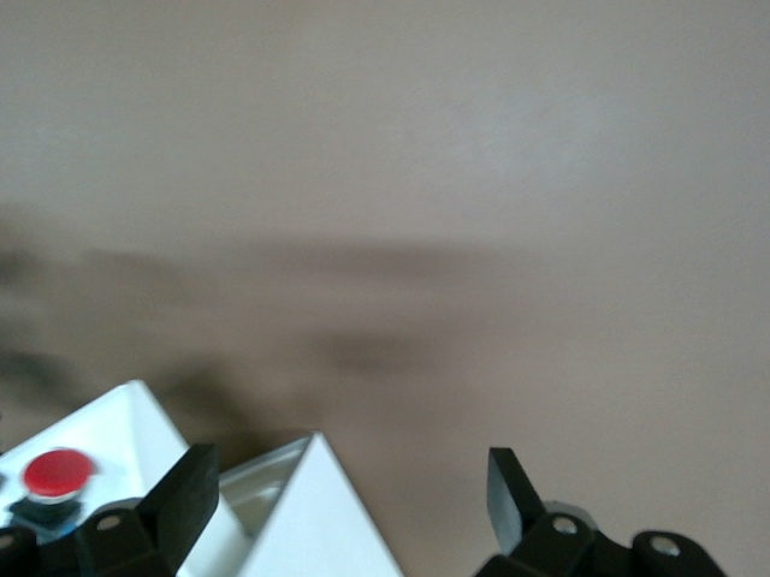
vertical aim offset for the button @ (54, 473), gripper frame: down 7 centimeters
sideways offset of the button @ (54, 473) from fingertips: left 20 centimeters
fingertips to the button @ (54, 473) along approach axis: 13 centimeters
